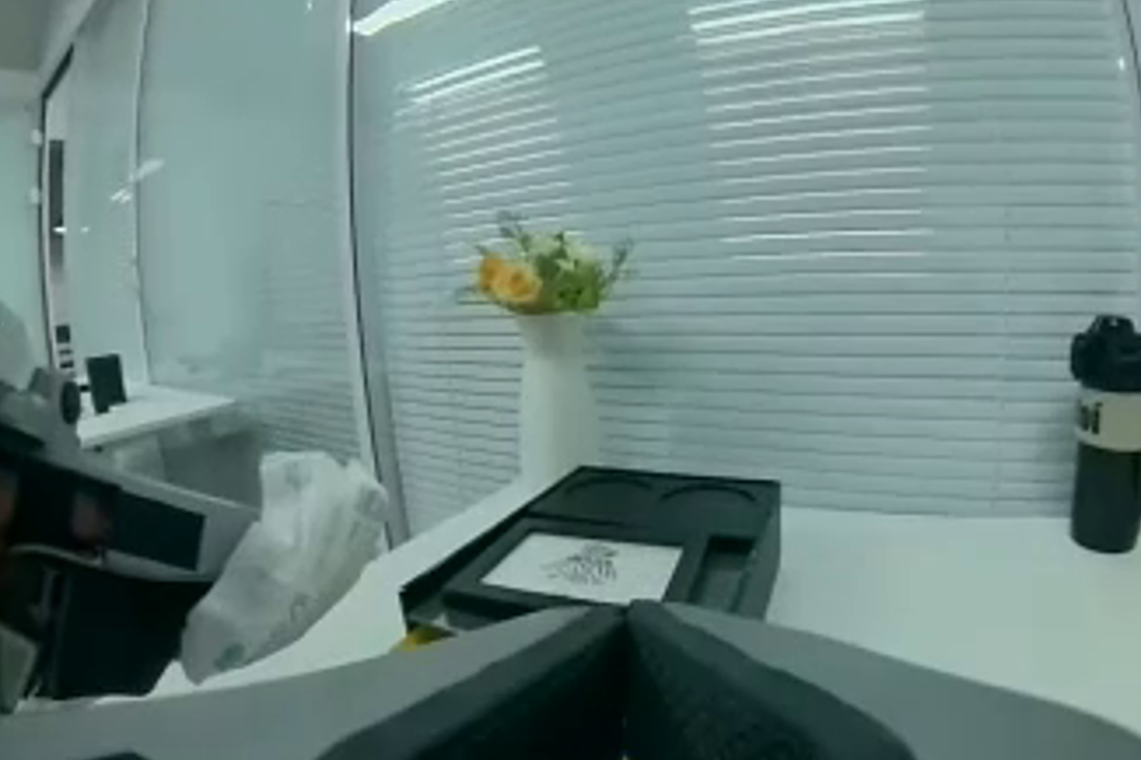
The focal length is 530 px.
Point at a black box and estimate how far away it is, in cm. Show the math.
Position in the image: (607, 534)
Edges: (462, 548), (777, 540)
Span in the image = √((777 − 462)² + (548 − 540)²) = 315 px
Real span ≈ 22.4 cm
Depth = focal length × real span / span in the image = 530 × 22.4 / 315 = 37.7 cm
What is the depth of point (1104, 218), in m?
0.432
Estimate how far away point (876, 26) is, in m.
0.496
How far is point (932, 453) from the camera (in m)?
0.530
